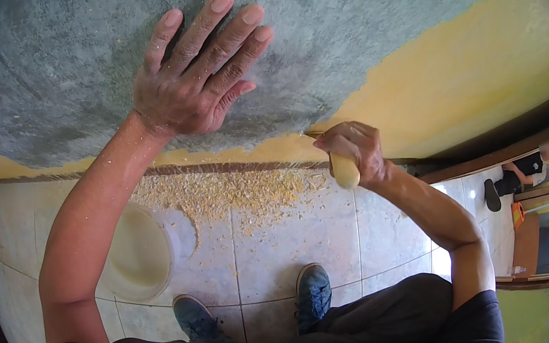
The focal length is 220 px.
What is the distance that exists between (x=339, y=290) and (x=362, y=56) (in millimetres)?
647

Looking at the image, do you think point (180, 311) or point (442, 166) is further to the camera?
point (442, 166)

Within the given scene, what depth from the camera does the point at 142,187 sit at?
530 mm

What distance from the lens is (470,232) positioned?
0.223 metres

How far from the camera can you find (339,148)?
24.9cm

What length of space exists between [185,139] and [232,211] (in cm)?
28.9

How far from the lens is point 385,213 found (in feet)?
2.239

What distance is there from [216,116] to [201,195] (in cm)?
40.2

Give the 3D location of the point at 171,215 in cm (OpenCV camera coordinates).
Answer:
(-28.1, 12.0, 53.3)

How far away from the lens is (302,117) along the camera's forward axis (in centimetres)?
31.1

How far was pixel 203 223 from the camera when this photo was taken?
551 millimetres

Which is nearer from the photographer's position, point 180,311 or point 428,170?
point 180,311

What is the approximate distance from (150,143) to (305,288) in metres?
0.523

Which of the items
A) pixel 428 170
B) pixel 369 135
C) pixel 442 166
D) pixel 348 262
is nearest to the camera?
pixel 369 135

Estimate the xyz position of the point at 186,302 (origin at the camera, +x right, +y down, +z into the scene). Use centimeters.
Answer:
(-23.0, 34.1, 45.4)

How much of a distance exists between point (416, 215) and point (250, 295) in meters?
0.473

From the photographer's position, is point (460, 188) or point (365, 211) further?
point (460, 188)

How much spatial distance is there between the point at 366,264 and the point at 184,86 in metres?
0.709

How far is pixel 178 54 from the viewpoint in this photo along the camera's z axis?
0.135 meters

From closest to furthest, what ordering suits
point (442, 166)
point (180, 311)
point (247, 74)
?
point (247, 74) < point (180, 311) < point (442, 166)

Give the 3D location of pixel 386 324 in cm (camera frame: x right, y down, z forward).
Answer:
(15.5, 21.2, 21.2)

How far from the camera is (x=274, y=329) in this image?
1.681 feet

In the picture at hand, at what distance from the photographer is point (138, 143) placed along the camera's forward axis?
187mm
